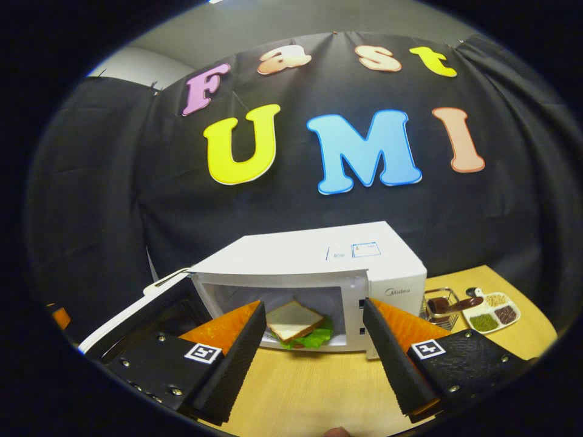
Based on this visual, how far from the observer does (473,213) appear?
0.459 metres

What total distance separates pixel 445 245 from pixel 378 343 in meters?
0.628

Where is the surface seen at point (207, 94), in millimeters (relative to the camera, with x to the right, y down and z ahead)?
(-422, -662, 688)

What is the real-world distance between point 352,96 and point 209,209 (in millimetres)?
723

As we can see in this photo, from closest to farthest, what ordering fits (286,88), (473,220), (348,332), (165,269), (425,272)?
(425,272), (348,332), (473,220), (286,88), (165,269)

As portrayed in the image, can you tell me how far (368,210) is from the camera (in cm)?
58.5

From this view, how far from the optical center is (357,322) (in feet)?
0.840

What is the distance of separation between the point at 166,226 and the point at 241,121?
599 millimetres

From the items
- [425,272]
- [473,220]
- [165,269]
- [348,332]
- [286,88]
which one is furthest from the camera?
[165,269]

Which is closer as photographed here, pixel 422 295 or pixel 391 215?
pixel 422 295

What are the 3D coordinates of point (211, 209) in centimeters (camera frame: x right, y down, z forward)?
(-31.3, -4.0, 71.8)

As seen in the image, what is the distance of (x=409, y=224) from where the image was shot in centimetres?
54.8

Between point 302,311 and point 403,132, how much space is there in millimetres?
681

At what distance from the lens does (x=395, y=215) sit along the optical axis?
0.560m

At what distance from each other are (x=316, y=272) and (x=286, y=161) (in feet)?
1.602

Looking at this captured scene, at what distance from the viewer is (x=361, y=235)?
1.369 feet

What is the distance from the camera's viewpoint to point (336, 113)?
1.880 feet

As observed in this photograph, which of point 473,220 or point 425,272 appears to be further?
point 473,220

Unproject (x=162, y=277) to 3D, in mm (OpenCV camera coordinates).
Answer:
(-645, 315, 767)

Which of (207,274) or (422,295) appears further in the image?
(207,274)

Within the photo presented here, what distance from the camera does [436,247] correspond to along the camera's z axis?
519 millimetres

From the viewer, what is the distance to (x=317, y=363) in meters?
0.283

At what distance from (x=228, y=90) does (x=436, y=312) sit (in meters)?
1.113
